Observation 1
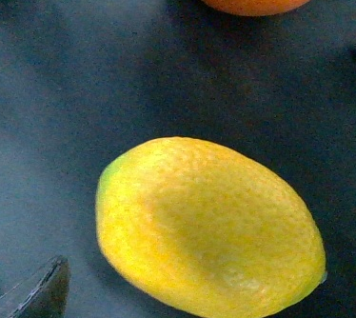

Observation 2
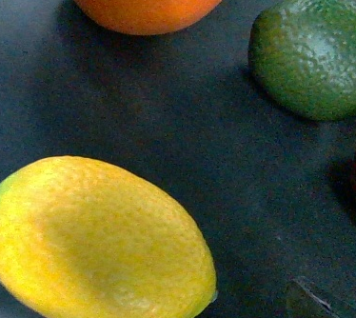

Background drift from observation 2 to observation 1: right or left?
right
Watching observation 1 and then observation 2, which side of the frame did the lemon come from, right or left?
right
